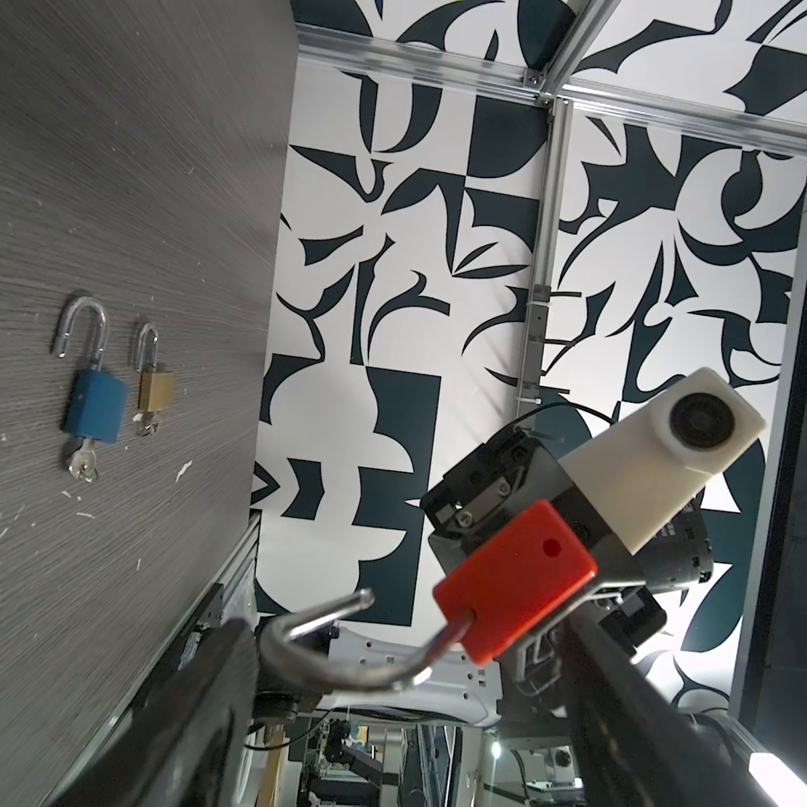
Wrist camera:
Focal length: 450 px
> For the small brass padlock near [155, 379], what's the left/right correction for the gripper? Measure in centimetres. Just the number. Use signs: + is right.
-17.9
> how far do I still have to push forward to be even with the small brass padlock near [155, 379]
Measure in centimetres. Just the number.
24.1
> how far is the blue padlock near [93, 421] in front of gripper along the direction its pointing
Measure in centimetres. Just the number.
16.2
